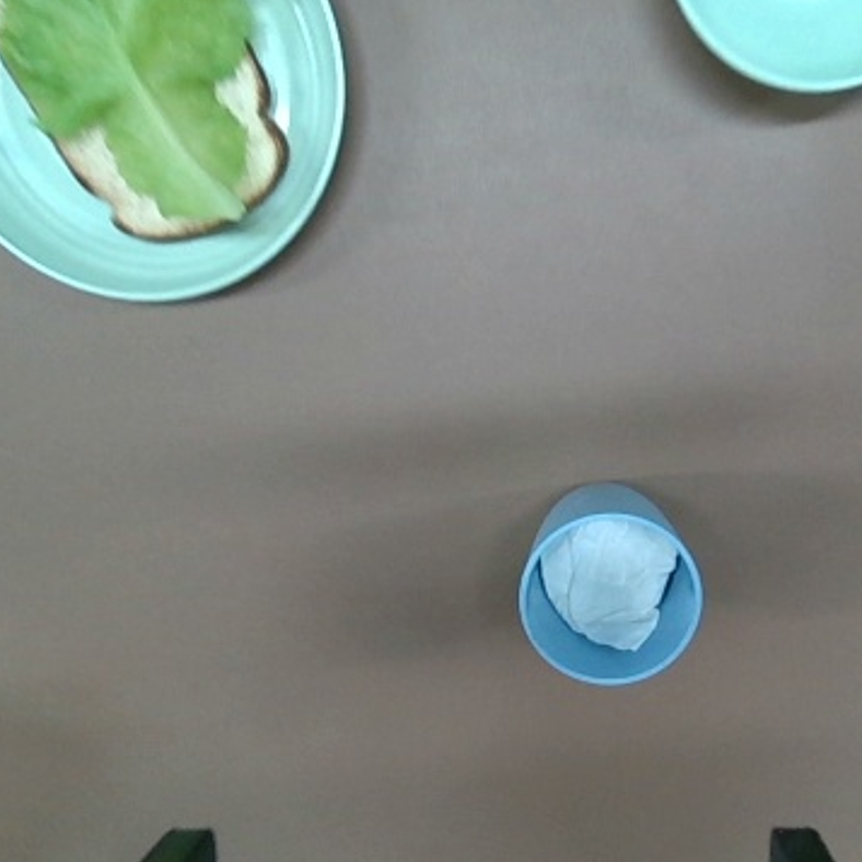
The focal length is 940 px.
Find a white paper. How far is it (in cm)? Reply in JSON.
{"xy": [609, 568], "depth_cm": 43.5}
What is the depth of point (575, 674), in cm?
41.8
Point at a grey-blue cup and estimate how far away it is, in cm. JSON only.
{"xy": [600, 665], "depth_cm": 42.8}
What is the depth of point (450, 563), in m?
0.506
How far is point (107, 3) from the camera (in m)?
0.404
